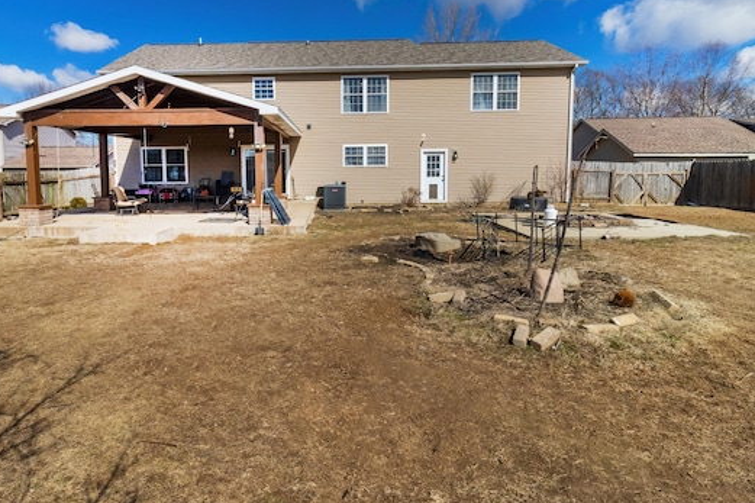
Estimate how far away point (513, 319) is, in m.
4.258
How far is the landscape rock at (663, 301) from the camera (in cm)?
465.8
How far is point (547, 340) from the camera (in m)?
3.788
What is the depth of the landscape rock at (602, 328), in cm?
407.8
